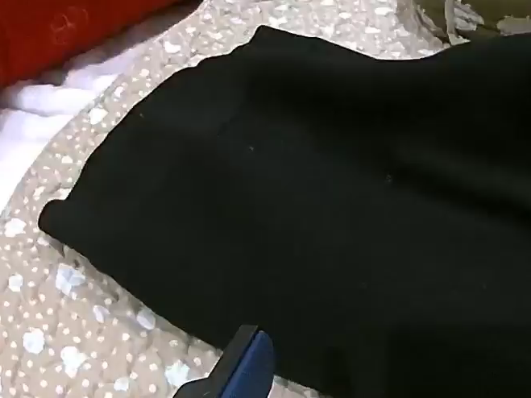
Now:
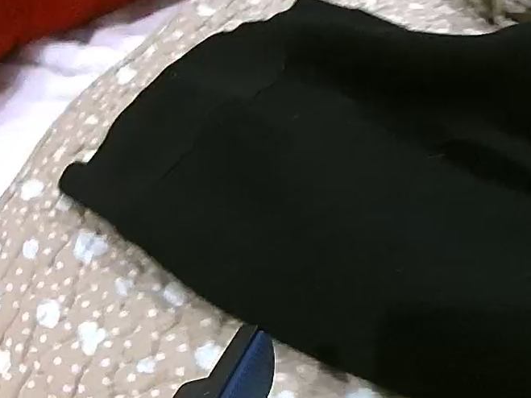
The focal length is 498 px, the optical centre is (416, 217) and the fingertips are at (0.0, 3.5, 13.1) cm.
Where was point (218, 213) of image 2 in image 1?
[181, 243]
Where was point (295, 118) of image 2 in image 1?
[252, 150]
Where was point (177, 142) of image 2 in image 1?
[144, 178]
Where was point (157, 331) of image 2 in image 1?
[131, 353]
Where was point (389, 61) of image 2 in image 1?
[343, 89]
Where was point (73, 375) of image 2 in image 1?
[58, 396]
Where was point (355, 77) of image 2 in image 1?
[309, 107]
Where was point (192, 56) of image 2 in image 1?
[158, 94]
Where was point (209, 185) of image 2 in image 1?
[173, 218]
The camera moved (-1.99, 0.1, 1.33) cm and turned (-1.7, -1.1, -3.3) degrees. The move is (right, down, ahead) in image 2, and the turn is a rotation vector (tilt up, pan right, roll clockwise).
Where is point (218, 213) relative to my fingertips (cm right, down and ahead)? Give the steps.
Same point in image 1: (181, 243)
Lens distortion: too large to triangulate
Depth ≈ 19.1 cm
Right of the camera ≈ -8.0 cm
Down from the camera ≈ -0.2 cm
From the fingertips = (right, down, depth) − fingertips = (-8.0, -0.2, 19.1) − (0.0, 3.5, 13.1) = (-8.0, -3.7, 6.0) cm
Would closing now pinch that exact spot? no
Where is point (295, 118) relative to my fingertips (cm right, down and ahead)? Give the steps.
Same point in image 1: (252, 150)
Lens distortion: too large to triangulate
Depth ≈ 23.3 cm
Right of the camera ≈ -5.9 cm
Down from the camera ≈ -4.8 cm
From the fingertips = (right, down, depth) − fingertips = (-5.9, -4.8, 23.3) − (0.0, 3.5, 13.1) = (-5.9, -8.3, 10.2) cm
Would closing now pinch that exact spot? no
